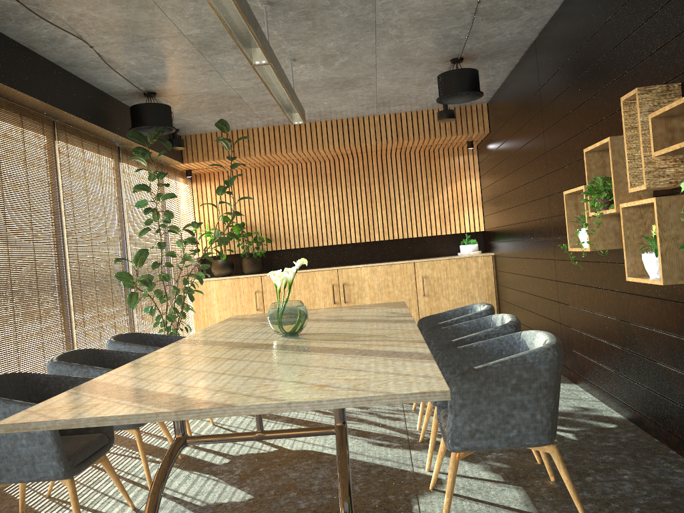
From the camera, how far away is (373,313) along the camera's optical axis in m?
5.21

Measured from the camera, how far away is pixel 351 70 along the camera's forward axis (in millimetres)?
6574

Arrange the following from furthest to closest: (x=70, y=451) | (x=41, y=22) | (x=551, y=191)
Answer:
(x=551, y=191) → (x=41, y=22) → (x=70, y=451)

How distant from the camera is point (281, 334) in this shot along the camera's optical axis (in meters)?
4.20

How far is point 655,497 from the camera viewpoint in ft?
10.6

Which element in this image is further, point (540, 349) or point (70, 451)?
point (70, 451)

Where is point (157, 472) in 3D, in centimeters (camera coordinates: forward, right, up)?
(280, -87, -102)

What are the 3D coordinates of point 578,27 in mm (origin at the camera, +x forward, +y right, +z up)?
(4852, 1940, 1874)

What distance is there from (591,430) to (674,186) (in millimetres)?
1964

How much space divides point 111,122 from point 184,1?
2.60m

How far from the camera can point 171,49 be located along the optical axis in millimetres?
5444

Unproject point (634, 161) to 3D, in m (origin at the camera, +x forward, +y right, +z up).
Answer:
(3.60, 1.77, 0.57)

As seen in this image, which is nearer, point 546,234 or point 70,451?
point 70,451

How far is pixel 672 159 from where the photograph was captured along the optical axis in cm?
338

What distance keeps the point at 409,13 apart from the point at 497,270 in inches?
197

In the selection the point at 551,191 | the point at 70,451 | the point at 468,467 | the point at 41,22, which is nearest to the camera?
the point at 70,451

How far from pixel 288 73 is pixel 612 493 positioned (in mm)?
5041

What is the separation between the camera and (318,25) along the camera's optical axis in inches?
204

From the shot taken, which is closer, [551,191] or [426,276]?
[551,191]

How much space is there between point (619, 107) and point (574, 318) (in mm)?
2186

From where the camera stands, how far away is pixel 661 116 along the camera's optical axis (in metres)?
3.23

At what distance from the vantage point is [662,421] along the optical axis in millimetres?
3979

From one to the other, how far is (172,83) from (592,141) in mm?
4313
